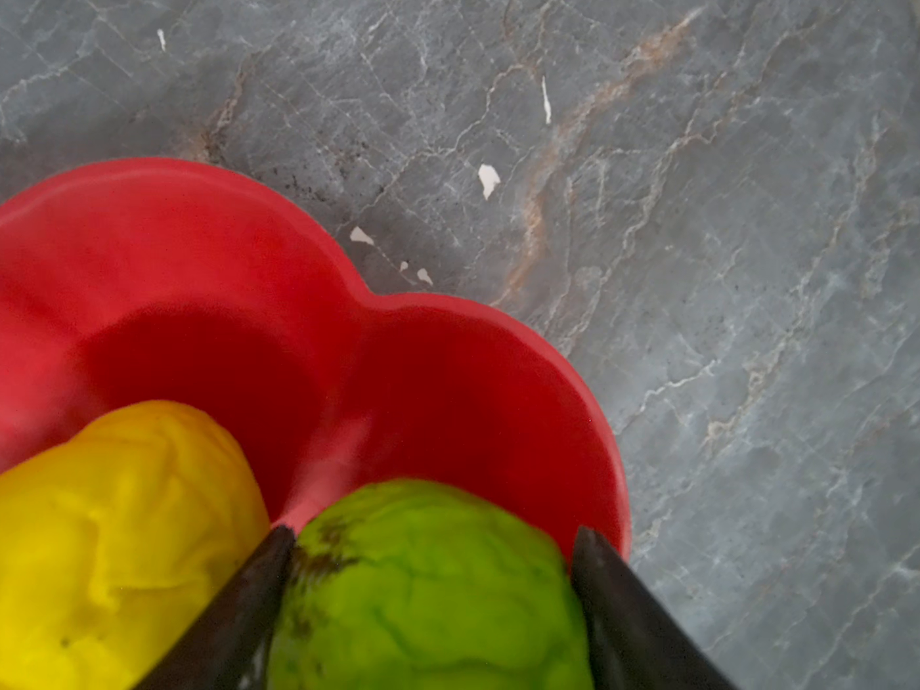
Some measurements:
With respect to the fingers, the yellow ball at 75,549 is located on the left.
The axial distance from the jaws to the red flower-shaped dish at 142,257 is 39 mm.
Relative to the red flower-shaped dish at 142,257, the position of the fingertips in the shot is lower.
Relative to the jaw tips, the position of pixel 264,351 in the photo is higher.
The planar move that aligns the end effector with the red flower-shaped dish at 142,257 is 70 mm to the left and 47 mm up.
